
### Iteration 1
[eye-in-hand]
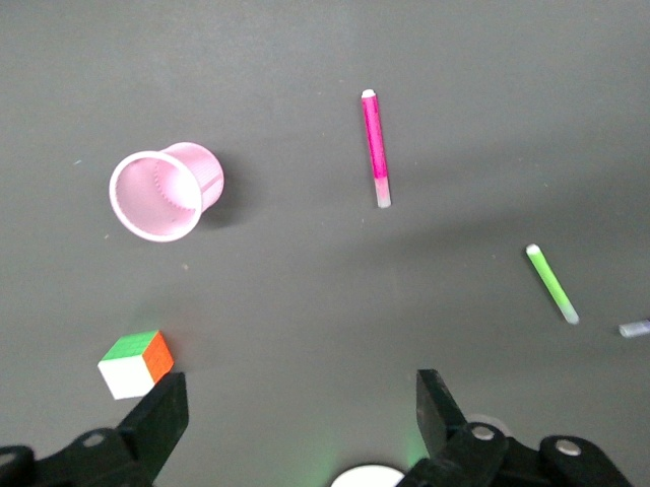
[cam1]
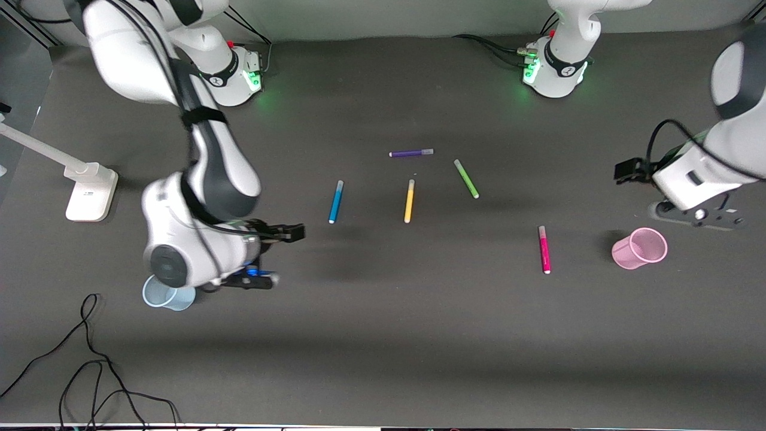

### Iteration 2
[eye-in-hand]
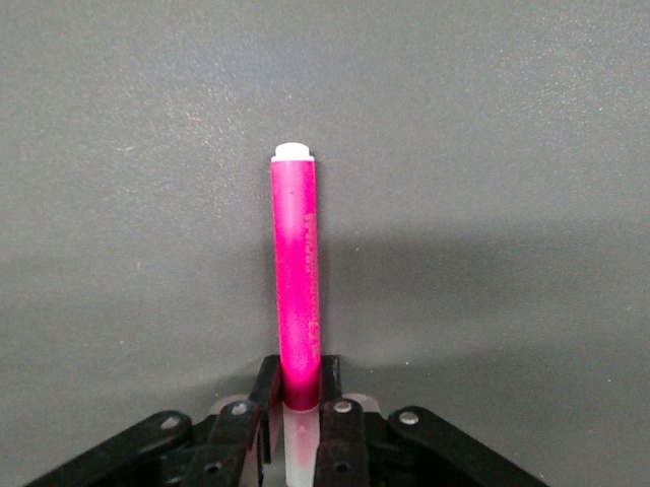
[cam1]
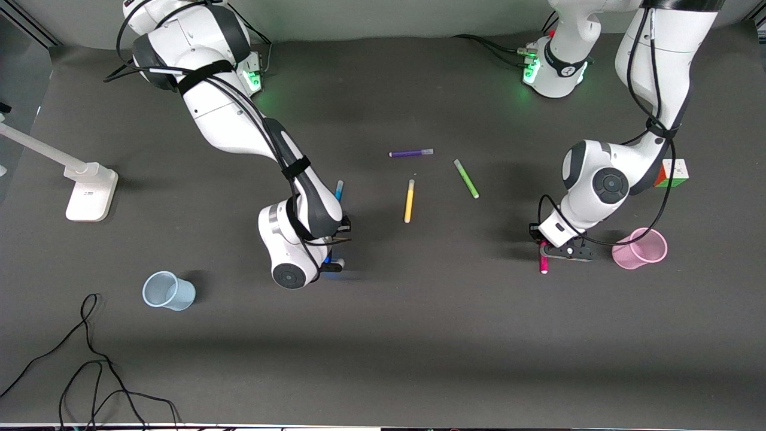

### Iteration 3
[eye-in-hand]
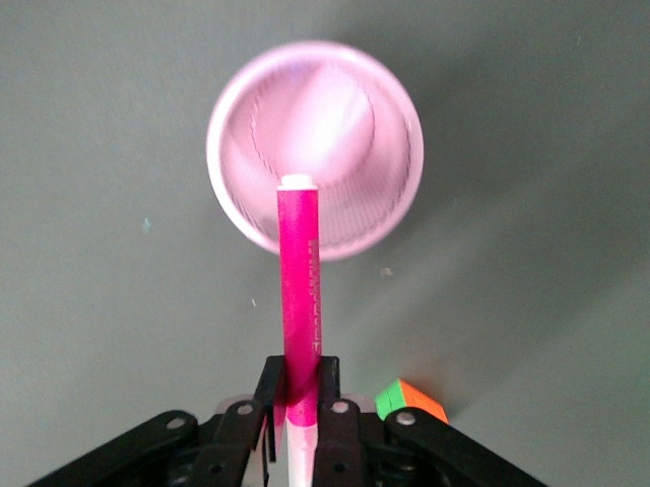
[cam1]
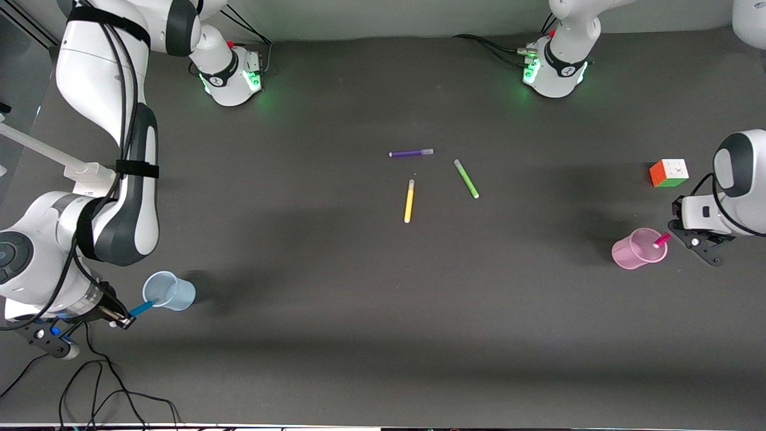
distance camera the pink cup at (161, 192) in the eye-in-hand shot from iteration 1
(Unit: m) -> The range from the camera to the pink cup at (161, 192) in the eye-in-hand shot from iteration 1 is 0.47 m.
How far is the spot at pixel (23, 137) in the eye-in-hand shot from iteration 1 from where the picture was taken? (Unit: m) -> From the lens, the spot at pixel (23, 137) in the eye-in-hand shot from iteration 1 is about 0.46 m away.
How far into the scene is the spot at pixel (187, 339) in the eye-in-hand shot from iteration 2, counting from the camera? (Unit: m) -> From the lens, the spot at pixel (187, 339) in the eye-in-hand shot from iteration 2 is about 0.15 m away.
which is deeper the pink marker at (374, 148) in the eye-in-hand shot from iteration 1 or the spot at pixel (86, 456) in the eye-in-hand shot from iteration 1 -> Comparing the spot at pixel (86, 456) in the eye-in-hand shot from iteration 1 and the pink marker at (374, 148) in the eye-in-hand shot from iteration 1, the more distant object is the pink marker at (374, 148) in the eye-in-hand shot from iteration 1.
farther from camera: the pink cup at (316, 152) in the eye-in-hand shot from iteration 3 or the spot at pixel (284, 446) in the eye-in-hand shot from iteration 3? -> Of the two, the pink cup at (316, 152) in the eye-in-hand shot from iteration 3 and the spot at pixel (284, 446) in the eye-in-hand shot from iteration 3, the farther is the spot at pixel (284, 446) in the eye-in-hand shot from iteration 3.
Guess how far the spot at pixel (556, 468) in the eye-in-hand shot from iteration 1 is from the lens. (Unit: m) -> The spot at pixel (556, 468) in the eye-in-hand shot from iteration 1 is at a depth of 0.09 m.
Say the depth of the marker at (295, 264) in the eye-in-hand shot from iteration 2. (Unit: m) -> The z-distance from the camera to the marker at (295, 264) in the eye-in-hand shot from iteration 2 is 0.13 m.
